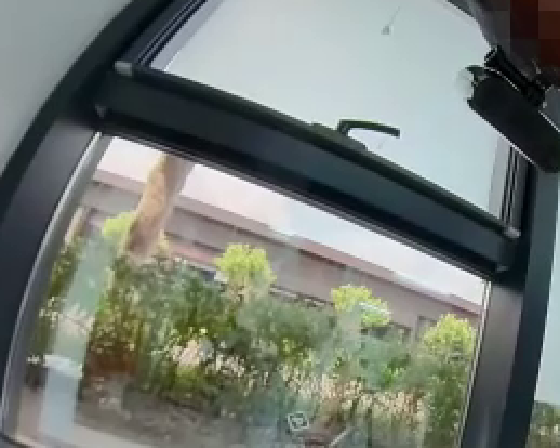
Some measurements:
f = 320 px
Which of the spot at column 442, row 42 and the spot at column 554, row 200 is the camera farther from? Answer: spot at column 442, row 42
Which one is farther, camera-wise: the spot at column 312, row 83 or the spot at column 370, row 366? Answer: spot at column 312, row 83
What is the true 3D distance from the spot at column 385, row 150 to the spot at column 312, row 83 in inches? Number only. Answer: 8.0
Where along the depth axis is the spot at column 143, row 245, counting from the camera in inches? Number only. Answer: 24.1
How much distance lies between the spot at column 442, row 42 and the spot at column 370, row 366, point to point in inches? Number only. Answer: 33.5
